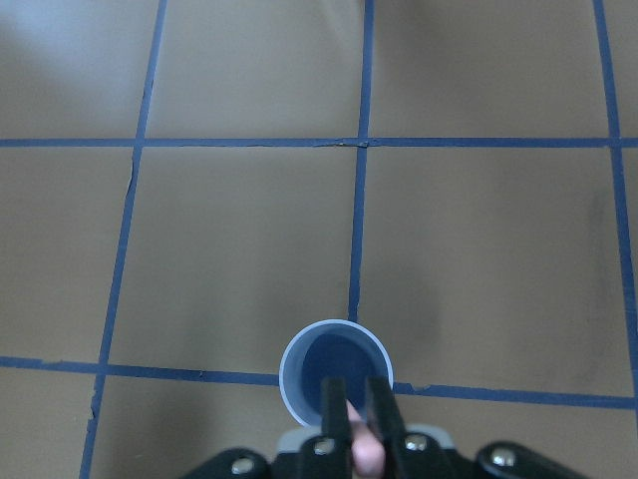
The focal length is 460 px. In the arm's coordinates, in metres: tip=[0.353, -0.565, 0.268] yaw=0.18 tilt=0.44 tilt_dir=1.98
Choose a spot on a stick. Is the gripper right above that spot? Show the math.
Stick: at (367, 457)
Spot straight below the gripper: (370, 397)
Offset right in the image ~ 0.005 m
Offset up in the image ~ -0.012 m
Image right, in the arm's axes = (cos(yaw), sin(yaw)) = (cos(0.18), sin(0.18)) = (0.984, 0.179)
Image up, in the arm's axes = (-sin(yaw), cos(yaw)) = (-0.179, 0.984)
Move = offset right * image right + offset up * image up = 0.005 * (0.984, 0.179) + (-0.012) * (-0.179, 0.984) = (0.007, -0.011) m
Goal = tip + move = (0.353, -0.565) + (0.007, -0.011) = (0.360, -0.576) m
Distance to move = sqrt(0.007**2 + (-0.011)**2) = 0.013 m
Lined up (within 0.02 m)? 0.013 < 0.02, so yes
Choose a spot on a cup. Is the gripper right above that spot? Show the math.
Cup: at (312, 371)
Spot straight below the gripper: (370, 397)
Offset right in the image ~ -0.048 m
Offset up in the image ~ 0.022 m
Image right, in the arm's axes = (cos(yaw), sin(yaw)) = (cos(0.18), sin(0.18)) = (0.984, 0.179)
Image up, in the arm's axes = (-sin(yaw), cos(yaw)) = (-0.179, 0.984)
Move = offset right * image right + offset up * image up = -0.048 * (0.984, 0.179) + 0.022 * (-0.179, 0.984) = (-0.051, 0.013) m
Goal = tip + move = (0.353, -0.565) + (-0.051, 0.013) = (0.302, -0.552) m
Distance to move = sqrt((-0.051)**2 + 0.013**2) = 0.053 m
Lined up (within 0.02 m)? 0.053 >= 0.02, so no
